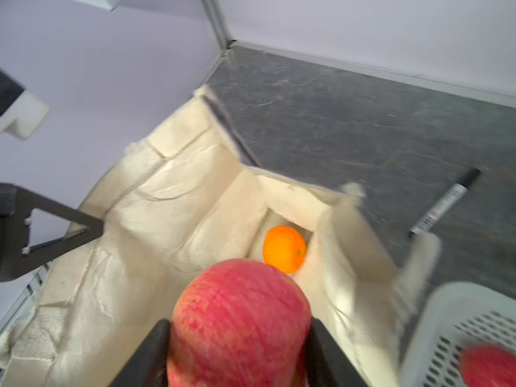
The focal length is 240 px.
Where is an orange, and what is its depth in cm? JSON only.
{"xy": [283, 242], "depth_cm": 36.4}
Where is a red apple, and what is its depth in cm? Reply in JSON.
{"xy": [241, 319], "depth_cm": 7.8}
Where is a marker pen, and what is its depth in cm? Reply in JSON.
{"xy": [442, 206], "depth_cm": 35.0}
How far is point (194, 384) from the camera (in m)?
0.074
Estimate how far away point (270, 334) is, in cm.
7.6
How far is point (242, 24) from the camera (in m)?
0.630
